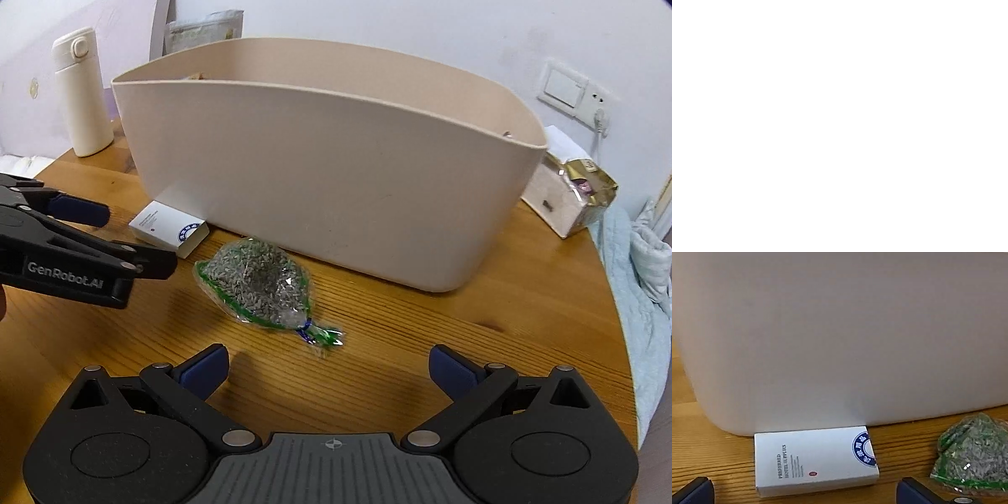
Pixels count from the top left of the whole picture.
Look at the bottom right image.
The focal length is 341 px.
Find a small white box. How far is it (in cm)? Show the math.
Pixel: (814, 461)
Endpoints: (755, 465), (874, 457)
Size in pixels = √((874 - 755)² + (465 - 457)²) = 119 px
Actual size ≈ 6.0 cm
Distance = focal length · actual size / size in pixels = 341 · 6.0 / 119 = 17.2 cm
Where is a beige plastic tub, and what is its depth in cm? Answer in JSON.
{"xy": [875, 322], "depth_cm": 12.3}
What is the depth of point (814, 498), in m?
0.17
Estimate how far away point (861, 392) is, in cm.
15.6
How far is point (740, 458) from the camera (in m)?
0.18
